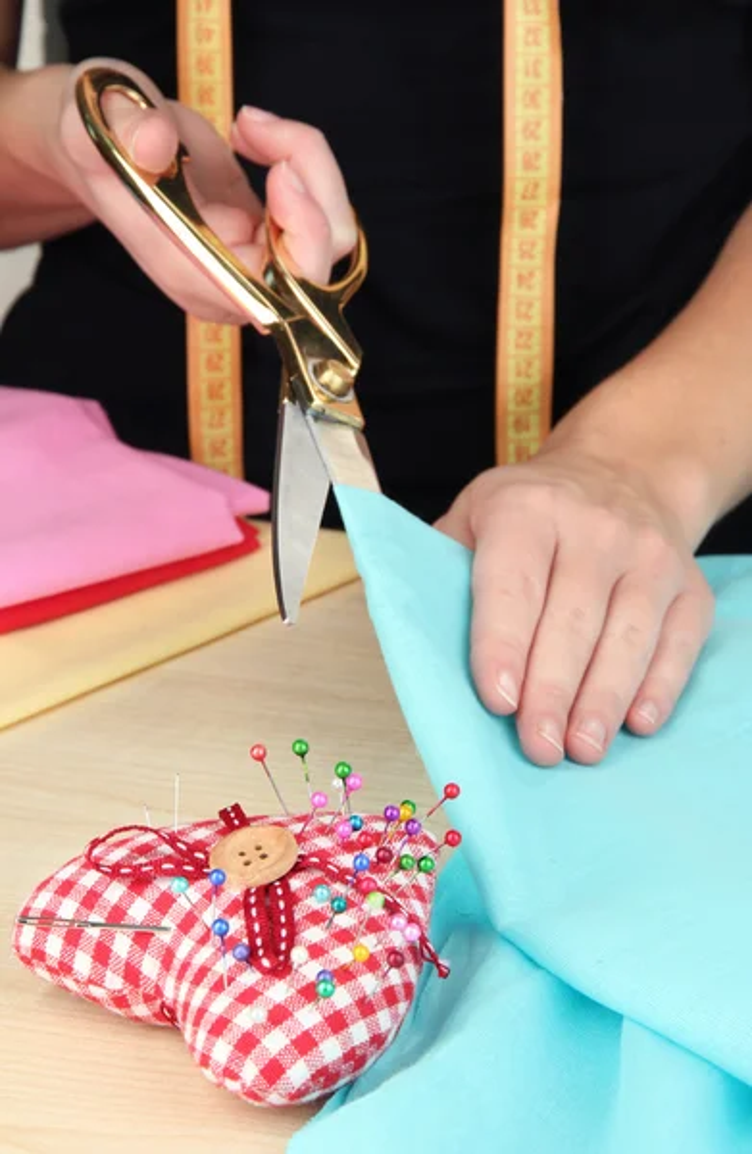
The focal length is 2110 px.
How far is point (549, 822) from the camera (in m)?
0.683
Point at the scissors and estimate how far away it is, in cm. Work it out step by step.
Position in the image: (295, 329)
Edge pixels: (110, 68), (295, 618)
Apparent span = √((295 − 110)² + (618 − 68)²) = 580 px
Physical span ≈ 21.1 cm
Distance = focal length × physical span / apparent span = 2110 × 21.1 / 580 = 76.8 cm
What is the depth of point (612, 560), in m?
0.789
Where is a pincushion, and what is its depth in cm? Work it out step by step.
Position in the image: (249, 941)
Edge pixels: (18, 926), (433, 953)
Apparent span = √((433 − 18)² + (953 − 926)²) = 416 px
Physical span ≈ 12.4 cm
Distance = focal length × physical span / apparent span = 2110 × 12.4 / 416 = 62.9 cm
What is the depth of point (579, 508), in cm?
79.6
